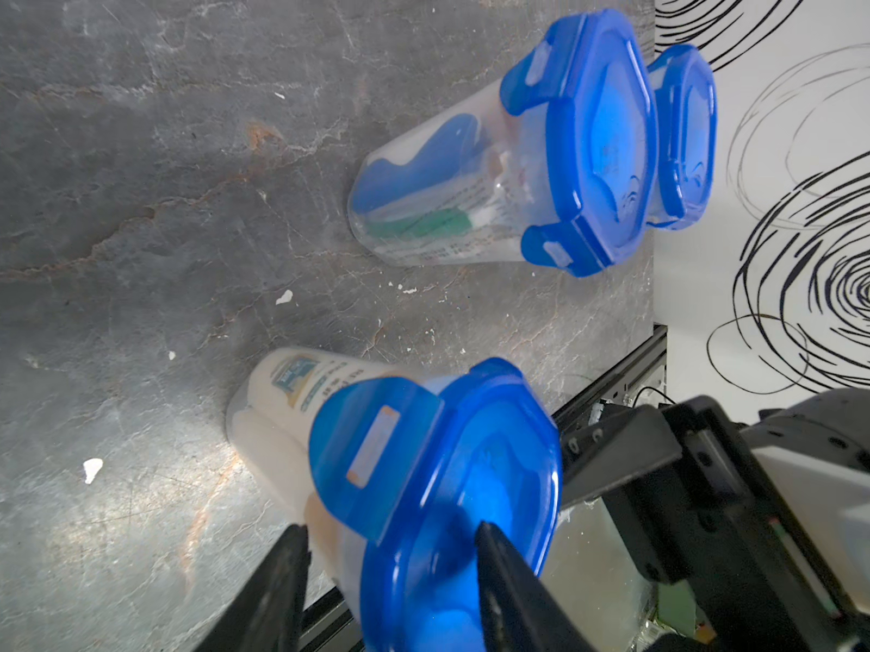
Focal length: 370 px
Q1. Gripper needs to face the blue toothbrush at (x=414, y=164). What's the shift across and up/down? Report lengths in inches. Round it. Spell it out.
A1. one inch to the right, then three inches up

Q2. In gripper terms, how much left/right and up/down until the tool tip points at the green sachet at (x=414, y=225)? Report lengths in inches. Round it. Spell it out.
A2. one inch to the right, then two inches up

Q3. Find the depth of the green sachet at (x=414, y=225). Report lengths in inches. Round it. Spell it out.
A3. eight inches

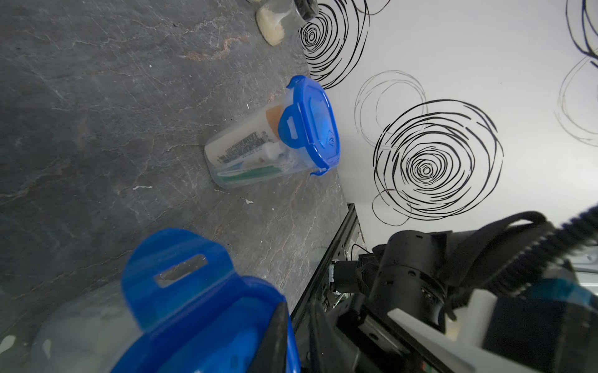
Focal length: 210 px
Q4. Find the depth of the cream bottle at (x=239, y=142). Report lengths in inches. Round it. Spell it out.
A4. nine inches

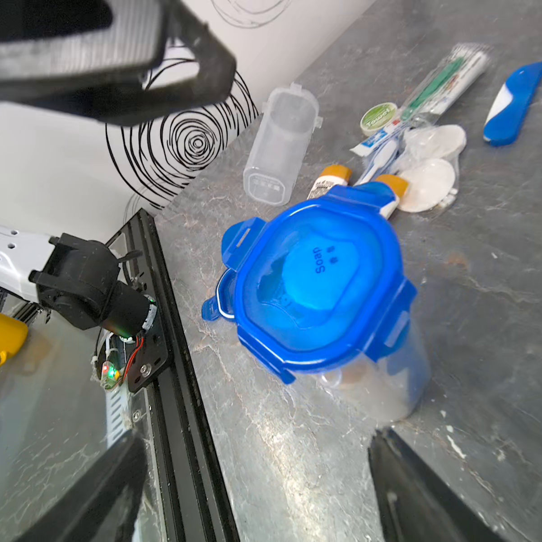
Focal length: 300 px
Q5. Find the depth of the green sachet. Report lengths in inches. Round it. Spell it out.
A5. thirteen inches

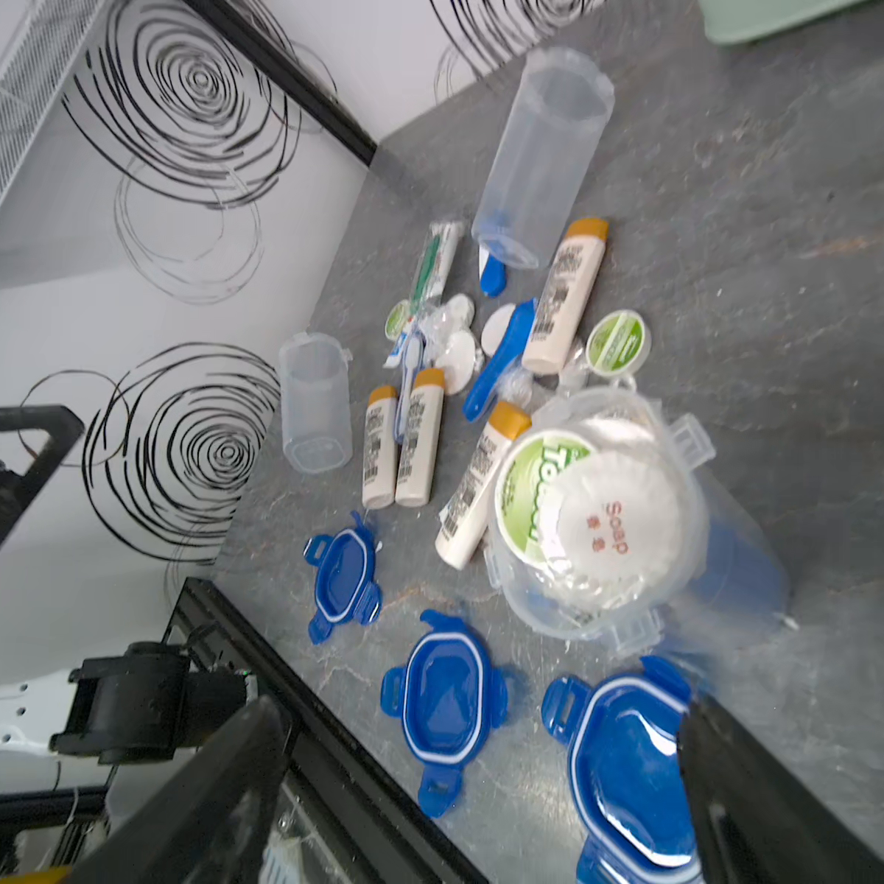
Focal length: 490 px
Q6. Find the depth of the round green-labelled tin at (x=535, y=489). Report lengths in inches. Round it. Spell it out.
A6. seven inches

